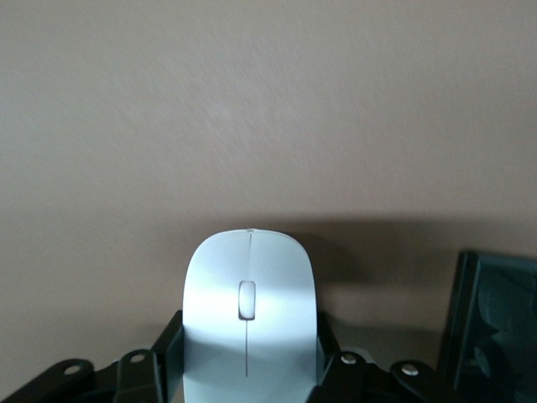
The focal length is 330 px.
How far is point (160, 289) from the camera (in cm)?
16.2
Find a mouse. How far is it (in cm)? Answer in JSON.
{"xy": [250, 306], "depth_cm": 13.4}
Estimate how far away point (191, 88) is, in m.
0.150
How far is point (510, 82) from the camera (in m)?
0.139
